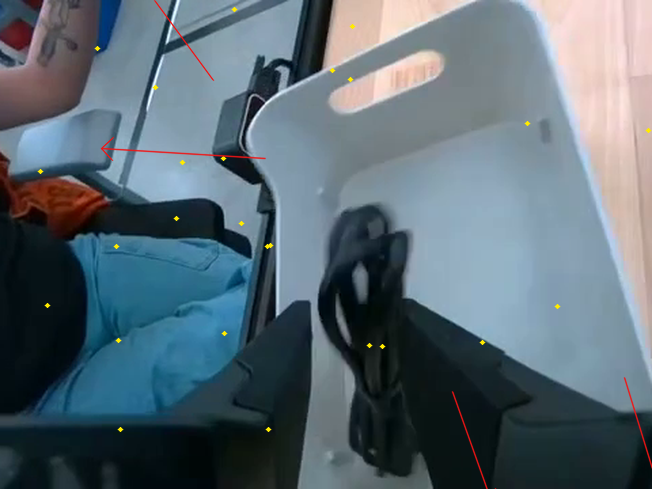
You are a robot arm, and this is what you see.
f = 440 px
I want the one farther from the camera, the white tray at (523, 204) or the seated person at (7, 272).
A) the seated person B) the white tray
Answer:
A)
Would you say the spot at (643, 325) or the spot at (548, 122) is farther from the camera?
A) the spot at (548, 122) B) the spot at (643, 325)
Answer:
A)
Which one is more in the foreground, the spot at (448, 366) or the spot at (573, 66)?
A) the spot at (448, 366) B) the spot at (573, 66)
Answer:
A)
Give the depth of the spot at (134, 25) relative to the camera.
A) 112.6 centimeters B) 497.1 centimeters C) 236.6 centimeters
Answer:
C)
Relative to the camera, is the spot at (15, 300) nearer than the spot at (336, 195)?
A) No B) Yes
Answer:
A)
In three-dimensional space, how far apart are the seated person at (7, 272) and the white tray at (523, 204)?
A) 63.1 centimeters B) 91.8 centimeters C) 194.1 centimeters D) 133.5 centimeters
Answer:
A)
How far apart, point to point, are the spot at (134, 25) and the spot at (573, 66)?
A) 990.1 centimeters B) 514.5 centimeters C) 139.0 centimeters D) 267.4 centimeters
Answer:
D)
